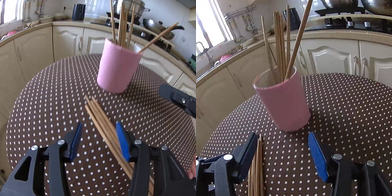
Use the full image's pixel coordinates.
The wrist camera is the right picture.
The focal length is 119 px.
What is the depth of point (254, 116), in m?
0.307
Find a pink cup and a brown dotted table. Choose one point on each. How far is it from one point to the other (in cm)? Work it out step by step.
Pink cup: pixel (286, 105), depth ≈ 18.5 cm
Brown dotted table: pixel (368, 120), depth ≈ 17.9 cm
Difference across the image ≈ 15.8 cm
Depth difference = 18.5 − 17.9 = 0.6 cm
Distance = √(difference across the image² + depth difference²) = √(15.8² + 0.6²) = 15.8 cm
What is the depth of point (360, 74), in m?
0.477
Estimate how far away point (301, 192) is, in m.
0.135
